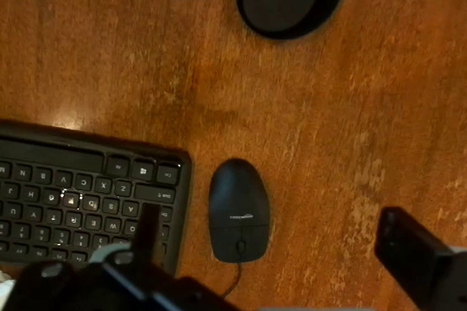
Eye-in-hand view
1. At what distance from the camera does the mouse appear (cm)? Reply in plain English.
The estimated depth of the mouse from the camera is 39.1 centimetres.
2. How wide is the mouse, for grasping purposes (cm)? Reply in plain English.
To fit around the mouse, the fingers should spread 6.1 centimetres.
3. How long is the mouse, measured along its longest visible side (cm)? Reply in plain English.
The longest measurement of the mouse is around 10.9 centimetres.
